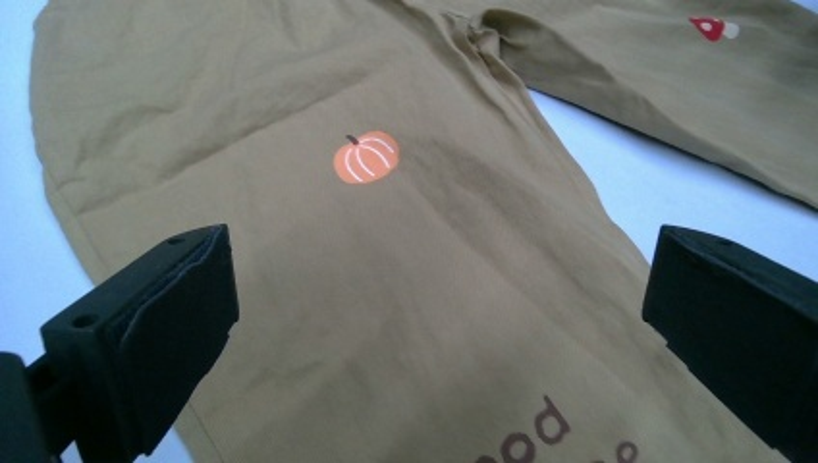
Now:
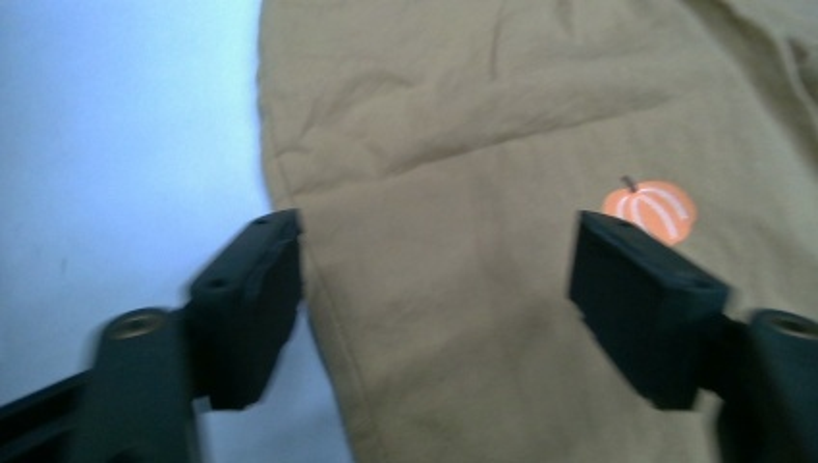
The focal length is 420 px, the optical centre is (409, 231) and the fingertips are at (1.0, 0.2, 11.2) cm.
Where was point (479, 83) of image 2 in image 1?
[220, 96]
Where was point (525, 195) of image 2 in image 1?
[271, 167]
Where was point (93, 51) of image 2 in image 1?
out of view
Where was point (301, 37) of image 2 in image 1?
[67, 94]
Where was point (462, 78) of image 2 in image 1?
[209, 96]
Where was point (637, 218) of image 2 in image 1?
[360, 162]
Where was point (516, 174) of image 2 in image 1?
[262, 154]
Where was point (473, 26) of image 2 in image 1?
[217, 56]
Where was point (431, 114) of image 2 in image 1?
[186, 128]
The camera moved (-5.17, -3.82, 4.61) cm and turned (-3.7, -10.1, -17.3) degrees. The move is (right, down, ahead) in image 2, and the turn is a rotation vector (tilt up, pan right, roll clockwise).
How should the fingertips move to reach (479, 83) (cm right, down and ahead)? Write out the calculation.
Match in image 1: (220, 96)
Lens distortion: small
With the camera's turn undone = (220, 96) rotated by (3.7, 10.1, 17.3) degrees = (349, 35)
Parallax in x = 349 - 479 = -130 px
Pixels from centre = 349 - 409 = -60 px
Depth = (focal length · move right - pixels from centre · move ahead) / parallax = (420 · (-5.17) - (-60) · 4.61) / (-130) = (-2171.4 - (-276.6)) / (-130) = -1894.8 / (-130) = 14.6 cm
Right of the camera = (x - centre x) · depth / focal length = (479 - 409) · 14.6 / 420 = 2.4 cm
Down from the camera = (y - centre y) · depth / focal length = (83 - 231) · 14.6 / 420 = -5.1 cm
Offset = (right, down, depth) - fingertips = (2.4, -5.1, 14.6) - (1.0, 0.2, 11.2) = (1.4, -5.3, 3.4) cm
Is that point where the fingertips would close? no
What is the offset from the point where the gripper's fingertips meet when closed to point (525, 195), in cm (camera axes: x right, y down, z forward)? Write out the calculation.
Match in image 1: (271, 167)
Lens distortion: small
With the camera's turn undone = (271, 167) rotated by (3.7, 10.1, 17.3) degrees = (375, 116)
Parallax in x = 375 - 525 = -150 px
Pixels from centre = 375 - 409 = -34 px
Depth = (focal length · move right - pixels from centre · move ahead) / parallax = (420 · (-5.17) - (-34) · 4.61) / (-150) = (-2171.4 - (-156.74)) / (-150) = -2014.66 / (-150) = 13.4 cm
Right of the camera = (x - centre x) · depth / focal length = (525 - 409) · 13.4 / 420 = 3.7 cm
Down from the camera = (y - centre y) · depth / focal length = (195 - 231) · 13.4 / 420 = -1.1 cm
Offset = (right, down, depth) - fingertips = (3.7, -1.1, 13.4) - (1.0, 0.2, 11.2) = (2.7, -1.3, 2.2) cm
Is that point where the fingertips would close? no
